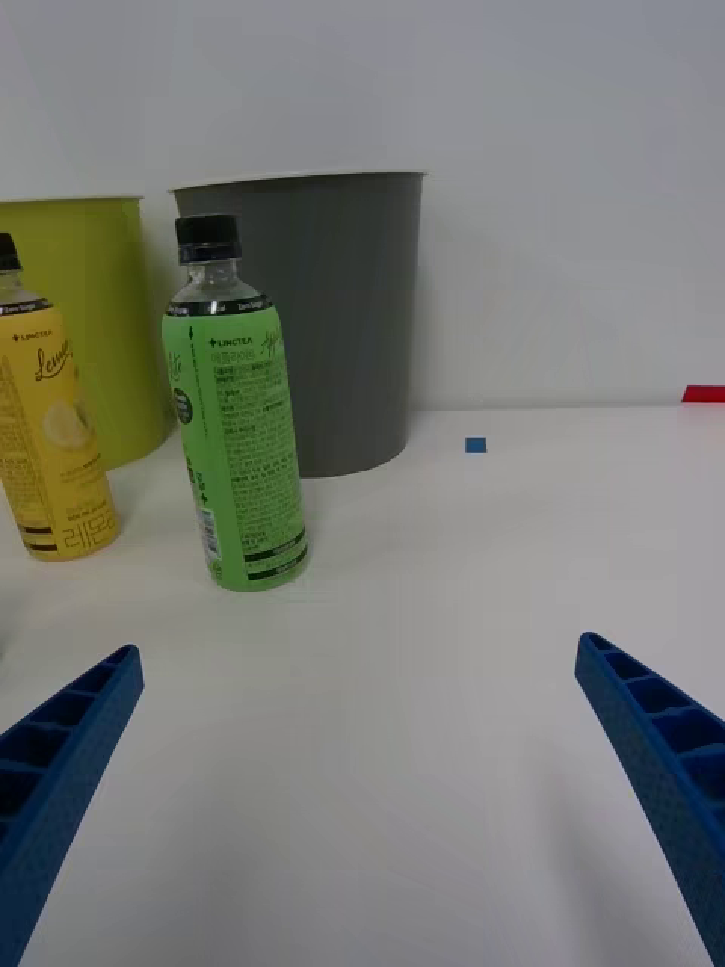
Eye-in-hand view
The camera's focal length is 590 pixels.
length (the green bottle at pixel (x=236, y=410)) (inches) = 8
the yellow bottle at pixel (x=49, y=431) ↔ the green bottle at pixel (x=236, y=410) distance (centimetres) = 14
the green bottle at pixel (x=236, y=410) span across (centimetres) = 6
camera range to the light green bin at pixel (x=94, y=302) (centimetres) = 49
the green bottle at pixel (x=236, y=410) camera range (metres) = 0.31
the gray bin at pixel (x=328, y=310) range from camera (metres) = 0.44
